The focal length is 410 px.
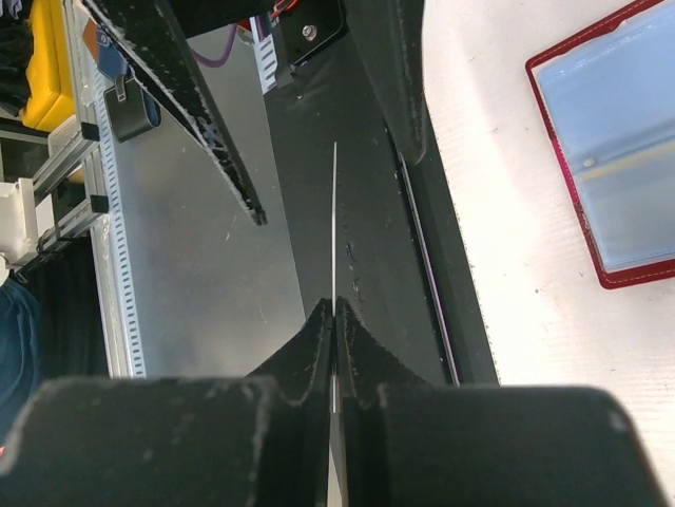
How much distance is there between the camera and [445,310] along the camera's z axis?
12.54 inches

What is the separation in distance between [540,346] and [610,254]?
2.93 inches

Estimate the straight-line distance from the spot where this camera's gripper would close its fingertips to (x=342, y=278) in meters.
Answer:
0.223

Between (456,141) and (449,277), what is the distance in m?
0.103

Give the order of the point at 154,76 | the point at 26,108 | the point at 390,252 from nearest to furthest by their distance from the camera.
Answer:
the point at 154,76, the point at 390,252, the point at 26,108

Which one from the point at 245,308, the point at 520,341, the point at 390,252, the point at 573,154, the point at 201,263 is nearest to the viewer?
the point at 573,154

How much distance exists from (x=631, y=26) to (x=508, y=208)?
12.3 cm

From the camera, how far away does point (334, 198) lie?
37.5 cm

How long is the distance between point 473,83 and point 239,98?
0.868ft

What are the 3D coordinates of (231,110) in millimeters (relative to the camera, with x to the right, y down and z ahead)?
(-122, -168, 465)

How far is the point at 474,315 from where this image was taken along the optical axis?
0.304 meters

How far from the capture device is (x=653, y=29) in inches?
9.19

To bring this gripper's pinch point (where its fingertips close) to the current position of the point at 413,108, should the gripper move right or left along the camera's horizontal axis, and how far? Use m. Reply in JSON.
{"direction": "right", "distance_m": 0.026}

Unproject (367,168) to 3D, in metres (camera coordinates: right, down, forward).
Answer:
(0.025, -0.078, 0.355)

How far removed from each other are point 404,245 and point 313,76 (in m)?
0.186

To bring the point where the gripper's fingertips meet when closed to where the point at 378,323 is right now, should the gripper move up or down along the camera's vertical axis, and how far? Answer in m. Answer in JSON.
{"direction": "down", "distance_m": 0.037}

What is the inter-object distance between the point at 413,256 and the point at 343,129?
13.3 centimetres

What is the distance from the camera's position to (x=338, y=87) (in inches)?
14.61

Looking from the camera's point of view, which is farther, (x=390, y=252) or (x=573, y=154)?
(x=390, y=252)

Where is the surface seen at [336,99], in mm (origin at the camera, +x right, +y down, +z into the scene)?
(-2, -144, 372)

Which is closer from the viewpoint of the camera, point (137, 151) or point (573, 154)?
point (573, 154)

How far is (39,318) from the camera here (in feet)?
2.927

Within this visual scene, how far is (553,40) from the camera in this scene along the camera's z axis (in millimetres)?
267

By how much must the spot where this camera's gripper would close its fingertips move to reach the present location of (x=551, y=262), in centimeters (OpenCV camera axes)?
(14.2, -1.5, 12.1)

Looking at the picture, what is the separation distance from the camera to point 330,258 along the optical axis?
1.243 feet

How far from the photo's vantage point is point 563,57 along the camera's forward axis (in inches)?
10.27
